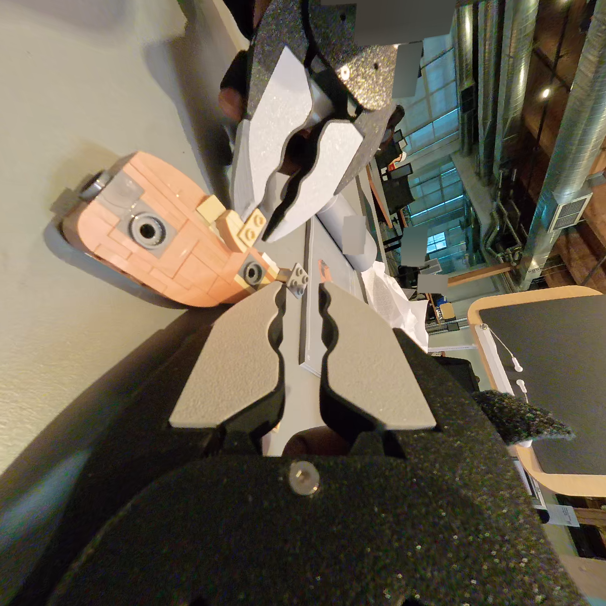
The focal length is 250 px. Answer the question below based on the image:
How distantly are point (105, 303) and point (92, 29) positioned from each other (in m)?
0.130

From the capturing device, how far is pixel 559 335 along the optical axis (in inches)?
18.42

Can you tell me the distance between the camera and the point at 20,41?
0.090 meters

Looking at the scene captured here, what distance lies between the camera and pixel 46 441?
0.230ft

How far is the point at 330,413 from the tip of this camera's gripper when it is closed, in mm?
82

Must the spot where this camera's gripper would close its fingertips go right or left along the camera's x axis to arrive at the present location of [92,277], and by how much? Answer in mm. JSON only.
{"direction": "left", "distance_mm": 74}

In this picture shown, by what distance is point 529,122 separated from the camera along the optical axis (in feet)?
13.562

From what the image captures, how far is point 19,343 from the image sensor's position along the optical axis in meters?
0.071

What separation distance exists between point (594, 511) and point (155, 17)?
6691 millimetres

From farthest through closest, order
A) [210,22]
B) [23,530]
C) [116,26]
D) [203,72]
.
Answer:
[210,22]
[203,72]
[116,26]
[23,530]

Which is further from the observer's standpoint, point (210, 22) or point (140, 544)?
point (210, 22)

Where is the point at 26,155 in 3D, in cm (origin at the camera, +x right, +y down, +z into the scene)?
(-9.0, -4.8, 8.3)

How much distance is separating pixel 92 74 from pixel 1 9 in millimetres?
26

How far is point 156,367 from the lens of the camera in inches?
3.96

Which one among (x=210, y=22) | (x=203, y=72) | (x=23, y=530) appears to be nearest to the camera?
(x=23, y=530)

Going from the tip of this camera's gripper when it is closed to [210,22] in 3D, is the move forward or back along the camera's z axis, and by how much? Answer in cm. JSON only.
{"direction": "forward", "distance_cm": 6.8}

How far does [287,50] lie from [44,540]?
209mm

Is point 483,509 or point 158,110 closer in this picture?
point 483,509

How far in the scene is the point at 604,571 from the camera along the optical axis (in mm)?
4052

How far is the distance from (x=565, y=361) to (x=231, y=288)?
23.64 inches

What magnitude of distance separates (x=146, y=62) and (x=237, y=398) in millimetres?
185

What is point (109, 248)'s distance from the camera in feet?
0.256

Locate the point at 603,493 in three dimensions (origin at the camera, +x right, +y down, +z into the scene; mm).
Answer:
(423, 268, 357)

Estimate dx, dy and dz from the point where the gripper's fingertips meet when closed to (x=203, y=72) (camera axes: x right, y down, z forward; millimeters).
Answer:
(-72, -156, 39)

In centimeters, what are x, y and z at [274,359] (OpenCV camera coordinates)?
(-0.9, 1.8, 8.1)

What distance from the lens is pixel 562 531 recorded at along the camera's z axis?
14.345 ft

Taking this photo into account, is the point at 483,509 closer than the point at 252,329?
Yes
